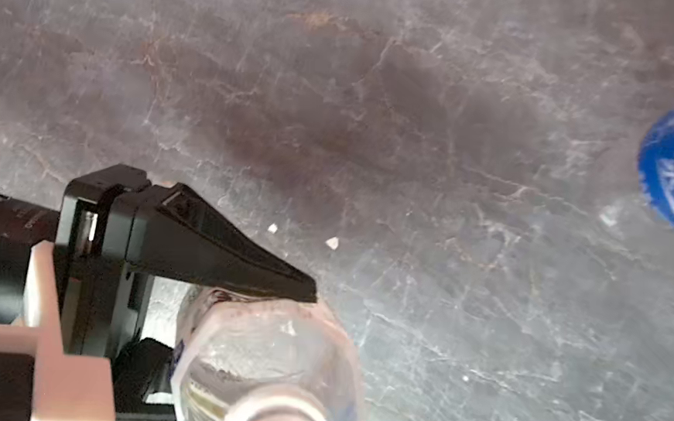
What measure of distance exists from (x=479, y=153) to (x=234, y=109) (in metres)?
0.191

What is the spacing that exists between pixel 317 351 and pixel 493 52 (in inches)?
11.57

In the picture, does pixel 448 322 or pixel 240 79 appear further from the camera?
pixel 240 79

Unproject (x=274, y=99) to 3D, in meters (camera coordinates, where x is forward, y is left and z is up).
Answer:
(0.418, 0.053, 0.084)

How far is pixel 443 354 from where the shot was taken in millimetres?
381

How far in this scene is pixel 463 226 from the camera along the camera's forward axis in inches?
15.27

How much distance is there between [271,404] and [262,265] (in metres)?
0.073

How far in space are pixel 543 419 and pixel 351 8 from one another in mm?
308

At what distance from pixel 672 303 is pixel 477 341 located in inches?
4.69

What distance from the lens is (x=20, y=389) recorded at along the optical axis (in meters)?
0.123

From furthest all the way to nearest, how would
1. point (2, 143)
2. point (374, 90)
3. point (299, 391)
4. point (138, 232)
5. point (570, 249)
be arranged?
point (2, 143) > point (374, 90) > point (570, 249) > point (138, 232) > point (299, 391)

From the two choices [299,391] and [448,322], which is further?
[448,322]

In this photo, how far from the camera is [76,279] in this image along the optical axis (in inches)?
7.22

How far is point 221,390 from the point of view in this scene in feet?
0.540

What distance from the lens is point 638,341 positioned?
365 mm

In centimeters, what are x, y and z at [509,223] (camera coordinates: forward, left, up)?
(38.4, -11.7, -0.8)

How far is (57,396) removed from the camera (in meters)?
0.124

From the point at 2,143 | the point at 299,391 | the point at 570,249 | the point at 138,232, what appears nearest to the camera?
the point at 299,391

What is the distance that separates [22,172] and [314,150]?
0.898 ft

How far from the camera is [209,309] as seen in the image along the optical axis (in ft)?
0.562

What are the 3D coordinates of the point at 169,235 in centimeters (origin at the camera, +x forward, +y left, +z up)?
(18.6, 6.3, -0.9)

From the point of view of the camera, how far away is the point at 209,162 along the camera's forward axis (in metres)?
0.421
